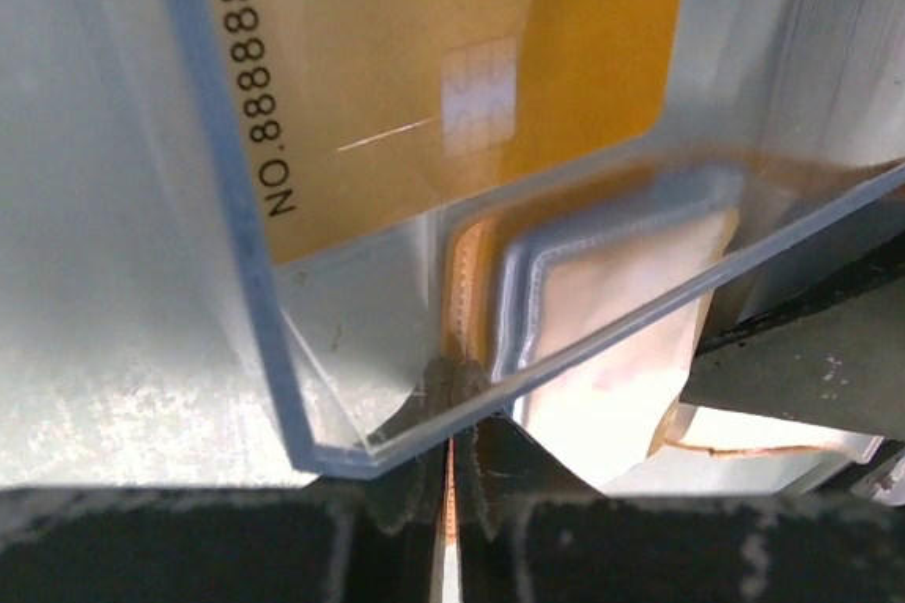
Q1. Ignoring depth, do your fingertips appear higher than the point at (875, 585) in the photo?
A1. Yes.

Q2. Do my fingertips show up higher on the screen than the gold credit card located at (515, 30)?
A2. No.

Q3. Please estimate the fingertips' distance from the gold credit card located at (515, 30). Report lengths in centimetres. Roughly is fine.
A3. Looks like 10 centimetres.

